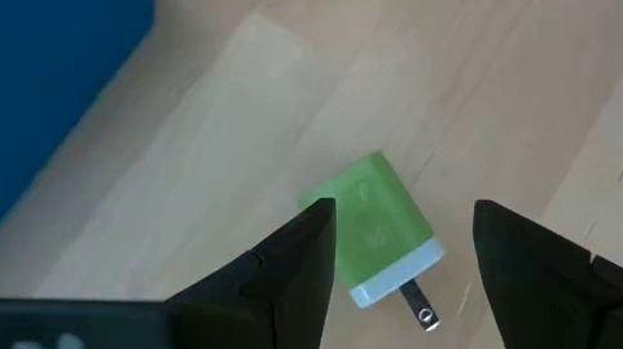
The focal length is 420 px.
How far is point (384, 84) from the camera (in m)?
0.17
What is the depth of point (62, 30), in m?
0.13
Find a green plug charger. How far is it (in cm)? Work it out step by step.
Position in the image: (390, 250)
Edges: (341, 277), (428, 225)
Apparent size = √((428 − 341)² + (277 − 225)²) = 101 px
Real size ≈ 3.0 cm
Distance from the camera = focal length × real size / apparent size = 420 × 3.0 / 101 = 12.5 cm
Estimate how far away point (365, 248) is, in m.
0.12
